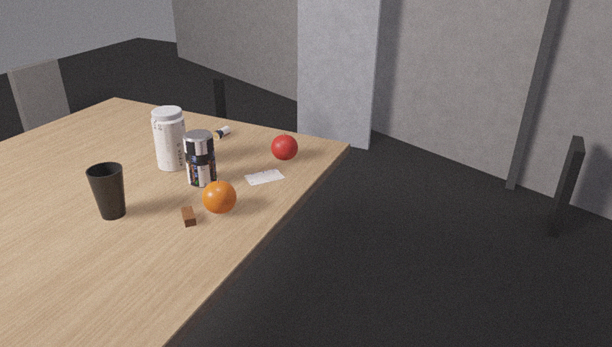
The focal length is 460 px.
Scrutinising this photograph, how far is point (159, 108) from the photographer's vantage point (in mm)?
1097

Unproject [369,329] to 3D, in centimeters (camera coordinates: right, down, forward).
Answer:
(26.5, 64.4, 191.9)

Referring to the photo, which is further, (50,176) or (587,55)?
(587,55)

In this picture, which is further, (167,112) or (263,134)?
(263,134)

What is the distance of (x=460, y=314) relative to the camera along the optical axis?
1.995 meters

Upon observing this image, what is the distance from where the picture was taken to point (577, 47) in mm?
2504

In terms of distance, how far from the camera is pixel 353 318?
197.1 cm

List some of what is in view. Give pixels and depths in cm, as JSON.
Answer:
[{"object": "can", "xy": [200, 157], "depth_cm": 102.7}, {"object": "card", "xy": [264, 177], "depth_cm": 111.2}, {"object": "block", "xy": [188, 216], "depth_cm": 92.8}, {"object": "battery", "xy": [221, 132], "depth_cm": 129.9}]

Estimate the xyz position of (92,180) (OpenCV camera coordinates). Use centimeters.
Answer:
(-41.1, 1.3, 89.2)

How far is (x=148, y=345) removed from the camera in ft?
2.194

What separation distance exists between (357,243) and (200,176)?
1.522m

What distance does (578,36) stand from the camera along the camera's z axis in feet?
8.153

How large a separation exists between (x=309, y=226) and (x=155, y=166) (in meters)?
1.496

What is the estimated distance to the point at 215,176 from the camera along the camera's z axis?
1078mm

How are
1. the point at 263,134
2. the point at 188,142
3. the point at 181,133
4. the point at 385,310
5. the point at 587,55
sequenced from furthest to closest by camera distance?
the point at 587,55 > the point at 385,310 > the point at 263,134 > the point at 181,133 > the point at 188,142

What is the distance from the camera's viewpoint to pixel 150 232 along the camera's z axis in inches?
35.90

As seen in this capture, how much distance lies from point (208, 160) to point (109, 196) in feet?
0.731

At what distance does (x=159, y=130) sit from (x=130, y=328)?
509 mm
